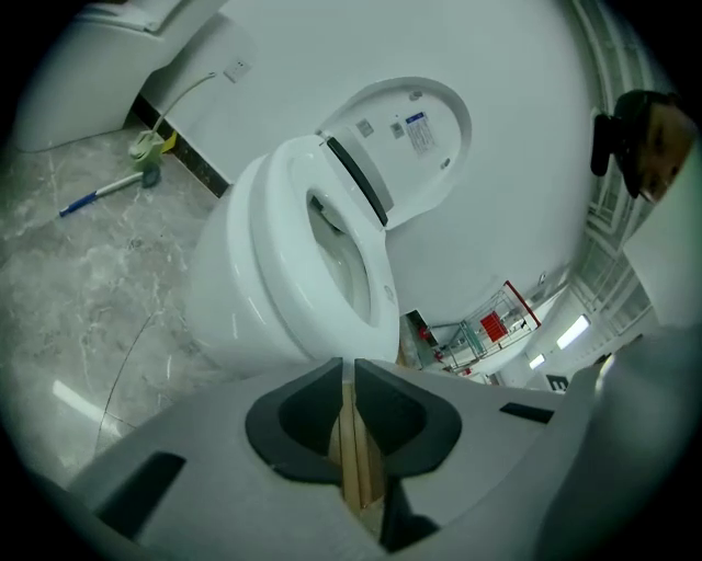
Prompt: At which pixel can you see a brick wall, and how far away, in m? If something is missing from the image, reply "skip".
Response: skip

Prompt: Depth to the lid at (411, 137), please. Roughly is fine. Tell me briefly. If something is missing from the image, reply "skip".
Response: It's roughly 0.42 meters from the lens.

